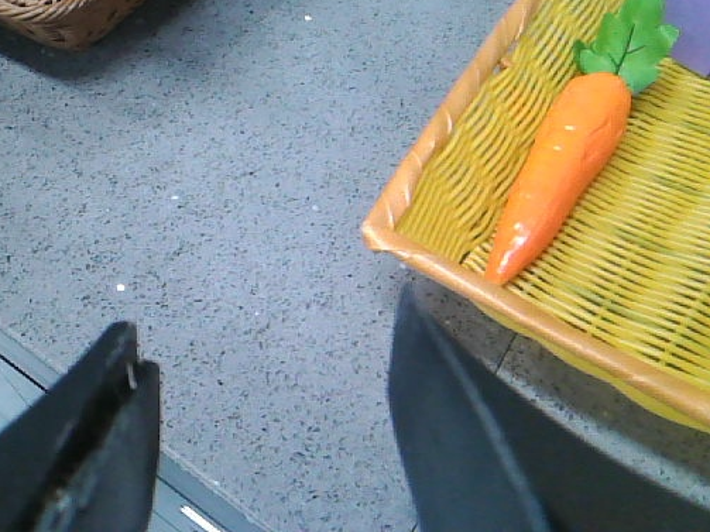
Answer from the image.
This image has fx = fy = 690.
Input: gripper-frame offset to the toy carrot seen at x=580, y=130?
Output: right: 16.0cm / down: 3.1cm / forward: 24.3cm
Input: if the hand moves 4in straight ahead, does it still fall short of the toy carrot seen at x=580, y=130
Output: yes
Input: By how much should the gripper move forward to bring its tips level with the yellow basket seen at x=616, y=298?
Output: 19.3cm
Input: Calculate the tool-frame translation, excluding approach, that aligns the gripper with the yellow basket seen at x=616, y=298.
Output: right: 16.6cm / down: 9.9cm
